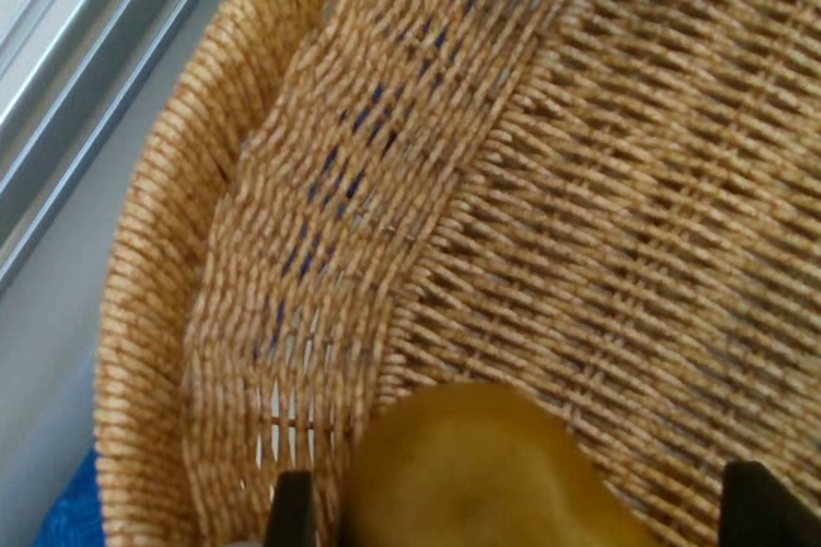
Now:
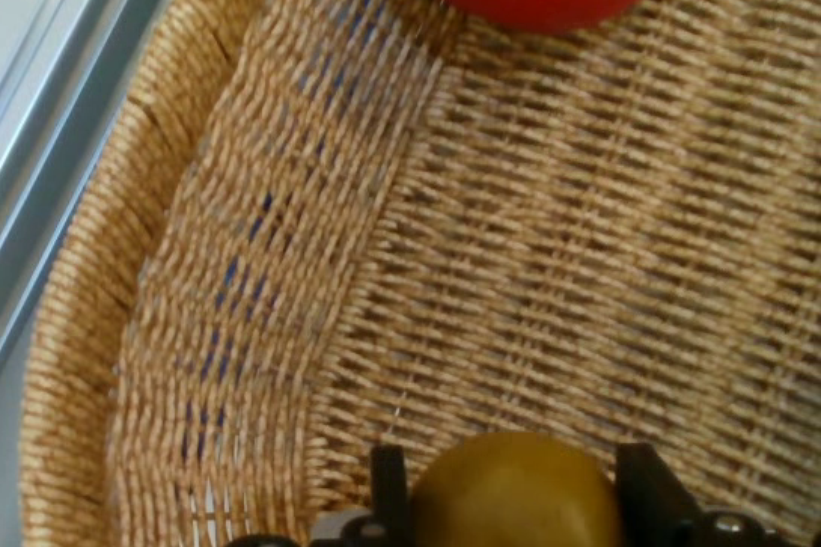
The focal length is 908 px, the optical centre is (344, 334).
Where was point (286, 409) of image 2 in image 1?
[366, 319]
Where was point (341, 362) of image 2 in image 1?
[432, 277]
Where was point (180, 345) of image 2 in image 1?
[268, 232]
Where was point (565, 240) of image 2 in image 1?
[697, 177]
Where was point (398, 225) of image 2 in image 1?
[513, 138]
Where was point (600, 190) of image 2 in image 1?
[742, 129]
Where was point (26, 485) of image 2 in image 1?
[106, 351]
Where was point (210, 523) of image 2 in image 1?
[274, 428]
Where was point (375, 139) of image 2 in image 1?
[501, 40]
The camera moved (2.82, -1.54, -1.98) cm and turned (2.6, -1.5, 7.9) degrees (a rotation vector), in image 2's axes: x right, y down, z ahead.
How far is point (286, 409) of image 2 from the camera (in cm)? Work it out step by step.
In image 1: (366, 319)
Lens distortion: small
Corrected for the turn = (366, 319) rotated by (-2.6, 1.5, -7.9) degrees = (390, 356)
Parallax in x = 390 − 286 = 104 px
Pixels from centre = 390 − 344 = 46 px
Depth = (focal length × move right − pixels from centre × move ahead) ÷ parallax = (908 × 2.82 − 46 × (-1.98)) ÷ 104 = (2560.56 − (-91.08)) ÷ 104 = 2651.64 ÷ 104 = 25.5 cm
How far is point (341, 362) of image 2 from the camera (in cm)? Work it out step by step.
In image 1: (432, 277)
Lens distortion: small
Corrected for the turn = (432, 277) rotated by (-2.6, 1.5, -7.9) degrees = (450, 305)
Parallax in x = 450 − 341 = 109 px
Pixels from centre = 450 − 344 = 106 px
Depth = (focal length × move right − pixels from centre × move ahead) ÷ parallax = (908 × 2.82 − 106 × (-1.98)) ÷ 109 = (2560.56 − (-209.88)) ÷ 109 = 2770.44 ÷ 109 = 25.4 cm
